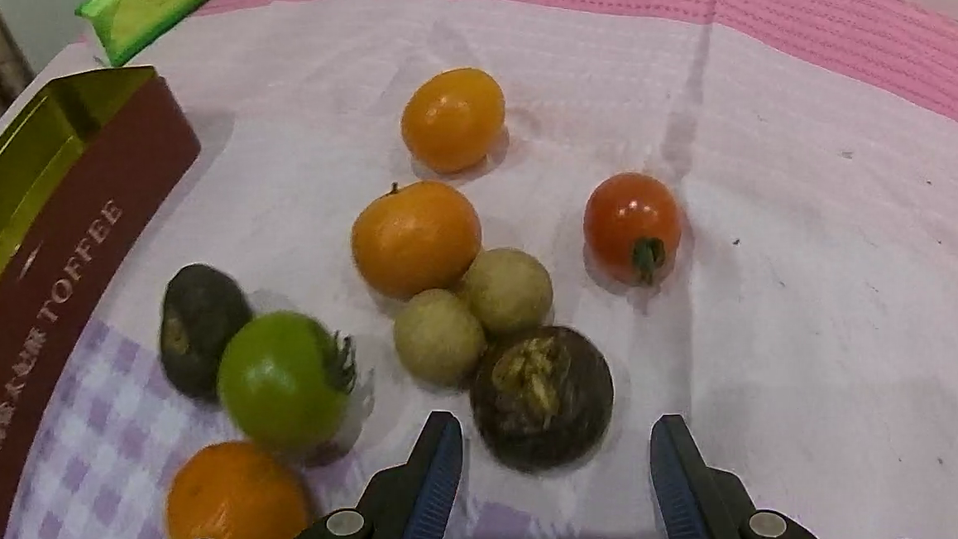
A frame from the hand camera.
**Someone wants to drag the red tomato located at x=632, y=227 to the green tomato located at x=285, y=382. Do they drag it right or left in the picture?
a: right b: left**
b

**With the dark brown fruit located at x=541, y=397 as reference, select right or left: where is the green tomato located at x=285, y=382 in the image?
a: right b: left**
b

**Is the red tomato located at x=632, y=227 more than 6.6 cm wide?
a: Yes b: No**
b

**which way does the green tomato located at x=285, y=382 move in the image to get to the red tomato located at x=632, y=227, up or down?
a: down b: up**
b

